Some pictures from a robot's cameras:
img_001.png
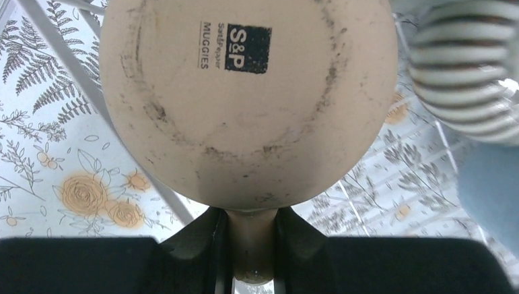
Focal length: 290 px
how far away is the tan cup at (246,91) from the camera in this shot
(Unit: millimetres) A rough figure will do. 78
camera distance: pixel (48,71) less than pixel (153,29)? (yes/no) No.
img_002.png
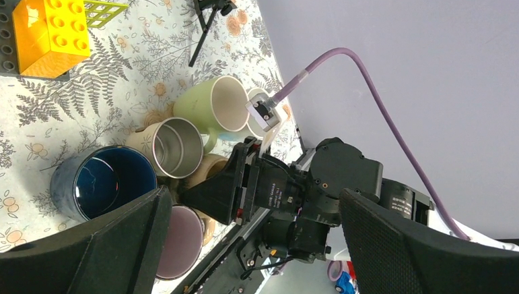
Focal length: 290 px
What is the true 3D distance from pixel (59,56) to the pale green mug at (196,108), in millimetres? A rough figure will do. 177
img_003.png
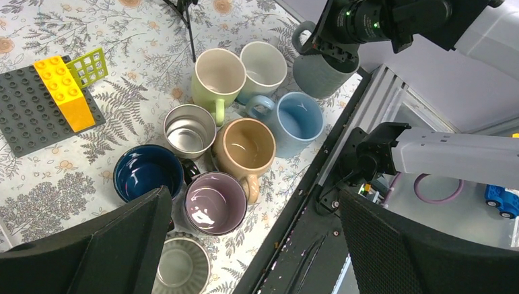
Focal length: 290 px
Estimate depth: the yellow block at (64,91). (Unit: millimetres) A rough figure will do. 359
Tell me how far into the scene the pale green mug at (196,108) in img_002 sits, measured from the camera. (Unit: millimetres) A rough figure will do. 407
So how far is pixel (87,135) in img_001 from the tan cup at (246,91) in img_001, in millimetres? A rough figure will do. 227
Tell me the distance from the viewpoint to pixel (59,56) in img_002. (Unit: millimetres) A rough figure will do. 257
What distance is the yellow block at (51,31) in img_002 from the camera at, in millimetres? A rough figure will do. 243
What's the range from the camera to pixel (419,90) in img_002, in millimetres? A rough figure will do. 626
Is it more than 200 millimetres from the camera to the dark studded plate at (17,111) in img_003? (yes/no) Yes.
